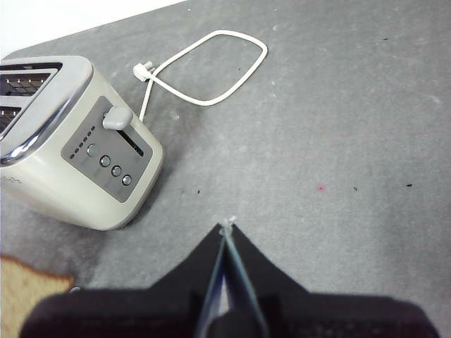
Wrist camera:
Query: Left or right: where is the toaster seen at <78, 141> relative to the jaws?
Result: left
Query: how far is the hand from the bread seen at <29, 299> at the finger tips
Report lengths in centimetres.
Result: 38.4 centimetres
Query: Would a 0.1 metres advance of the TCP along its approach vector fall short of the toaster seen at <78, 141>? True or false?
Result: true
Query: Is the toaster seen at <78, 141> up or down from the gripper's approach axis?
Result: down
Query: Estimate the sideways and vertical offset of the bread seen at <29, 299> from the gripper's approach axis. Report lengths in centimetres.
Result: left by 24.8 centimetres / down by 22.1 centimetres
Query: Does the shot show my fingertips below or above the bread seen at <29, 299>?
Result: above
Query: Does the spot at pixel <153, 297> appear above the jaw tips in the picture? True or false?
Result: false
